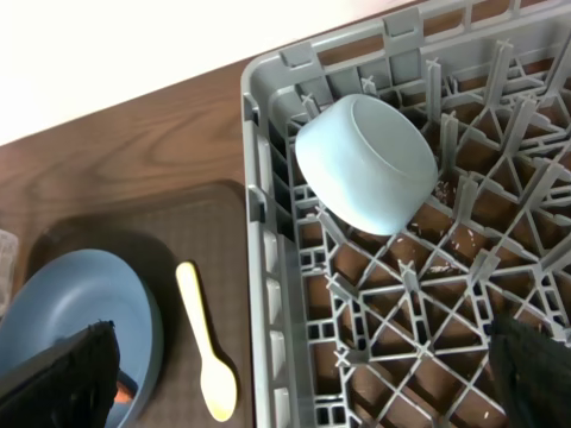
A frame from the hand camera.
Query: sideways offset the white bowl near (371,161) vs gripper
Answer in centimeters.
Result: 5.3 centimeters right
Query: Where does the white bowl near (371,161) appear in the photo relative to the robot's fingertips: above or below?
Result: above
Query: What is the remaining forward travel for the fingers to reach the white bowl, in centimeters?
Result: 19.9 centimeters
